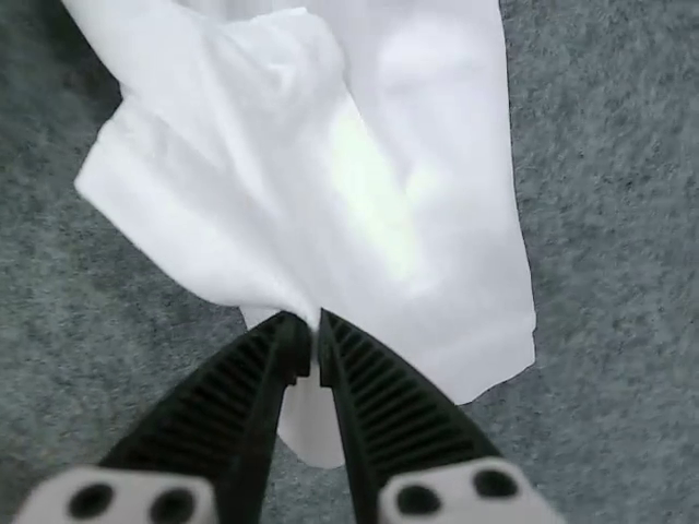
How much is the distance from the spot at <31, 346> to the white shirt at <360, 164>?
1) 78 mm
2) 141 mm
2
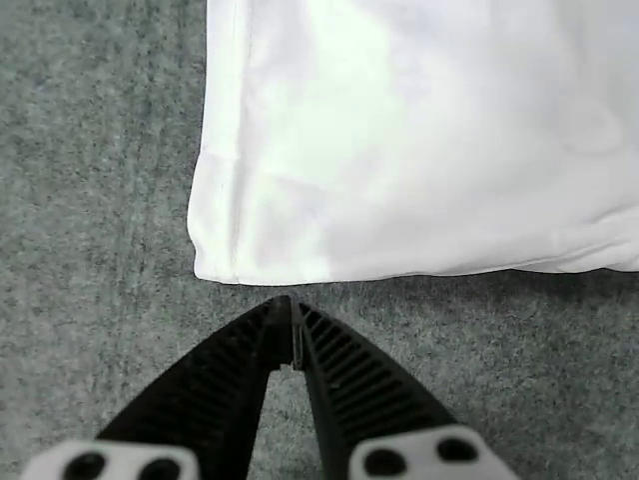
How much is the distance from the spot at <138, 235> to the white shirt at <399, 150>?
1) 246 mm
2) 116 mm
2
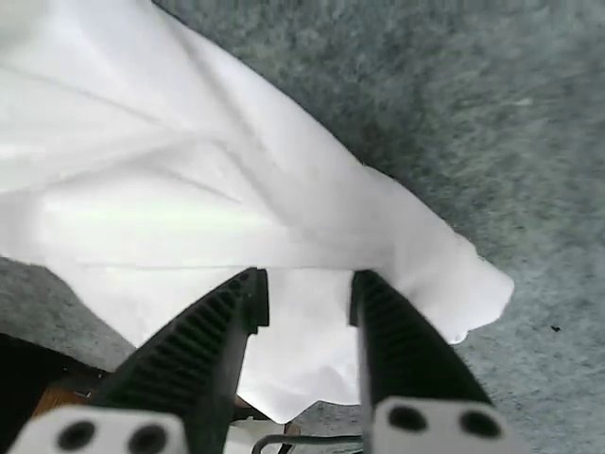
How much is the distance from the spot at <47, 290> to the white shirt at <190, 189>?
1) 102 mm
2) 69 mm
1
